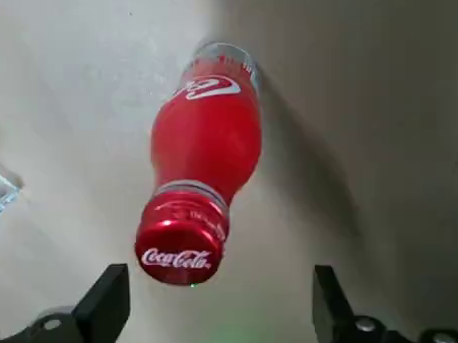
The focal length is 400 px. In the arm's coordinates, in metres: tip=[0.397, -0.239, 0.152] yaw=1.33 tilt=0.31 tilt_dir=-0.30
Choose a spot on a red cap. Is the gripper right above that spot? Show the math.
Red cap: at (184, 221)
Going straight down, the gripper lands at: (239, 128)
Offset right in the picture ≈ -0.008 m
Offset up in the picture ≈ 0.044 m (measured in the arm's xy plane; from this camera angle, the point appears below the landing spot)
Picture right, in the arm's axes = (cos(yaw), sin(yaw)) = (cos(1.33), sin(1.33)) = (0.238, 0.971)
Picture up, in the arm's axes = (-sin(yaw), cos(yaw)) = (-0.971, 0.238)
Move = offset right · picture right + offset up · picture up = -0.008 · (0.238, 0.971) + 0.044 · (-0.971, 0.238) = (-0.045, 0.003) m
New position = tip + move = (0.397, -0.239) + (-0.045, 0.003) = (0.352, -0.236) m
Length of the move = √((-0.045)² + 0.003²) = 0.045 m
Lined up (within 0.02 m)? 0.045 ≥ 0.02, so no
